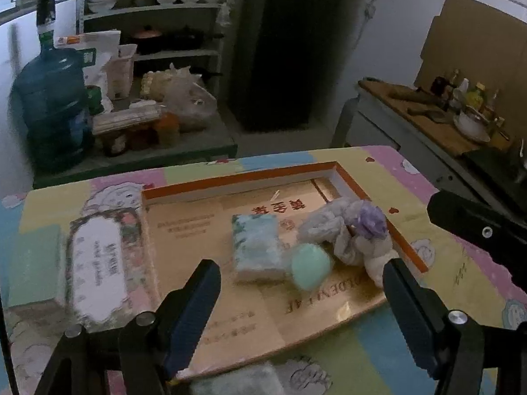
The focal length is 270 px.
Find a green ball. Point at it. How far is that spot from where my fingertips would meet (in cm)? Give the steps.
Where the fingertips would meet: at (303, 261), depth ≈ 13.1 cm
Green ball: at (312, 264), depth ≈ 26.2 cm
Forward = object depth - fingertip depth = 26.2 - 13.1 = 13.1 cm
Right of the fingertips ≈ 0.8 cm
Down from the fingertips ≈ 3.7 cm
Total distance = √(forward² + right² + down²) = √(13.1² + 0.8² + 3.7²) = 13.6 cm
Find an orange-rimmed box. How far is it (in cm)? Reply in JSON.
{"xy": [256, 320], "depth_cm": 24.4}
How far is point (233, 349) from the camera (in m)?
0.215
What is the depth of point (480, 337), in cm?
5.9
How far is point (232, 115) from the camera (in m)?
2.128
